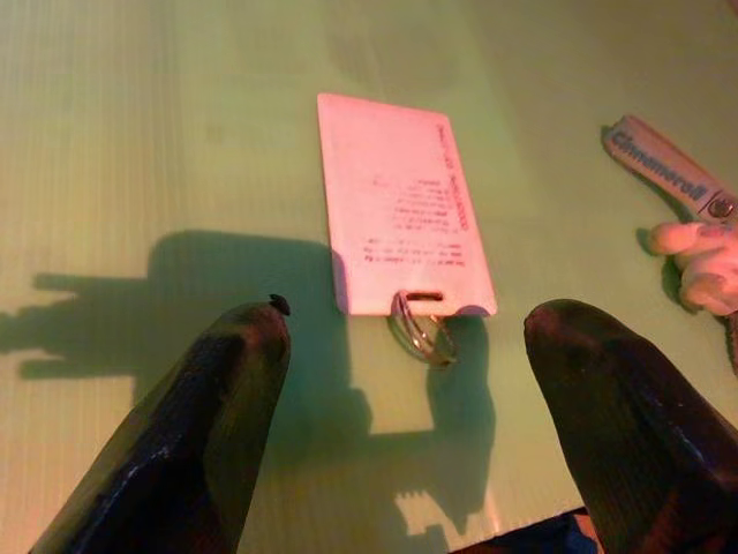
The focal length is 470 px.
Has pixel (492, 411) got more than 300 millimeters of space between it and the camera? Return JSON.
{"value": false}
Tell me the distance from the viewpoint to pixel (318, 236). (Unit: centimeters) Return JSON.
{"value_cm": 13.7}
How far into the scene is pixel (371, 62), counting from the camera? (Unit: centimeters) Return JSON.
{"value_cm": 17.2}
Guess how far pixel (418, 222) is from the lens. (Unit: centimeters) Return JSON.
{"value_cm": 14.5}
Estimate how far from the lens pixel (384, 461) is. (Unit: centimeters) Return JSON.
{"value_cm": 12.2}
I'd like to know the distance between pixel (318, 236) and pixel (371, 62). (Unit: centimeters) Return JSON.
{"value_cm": 7.7}
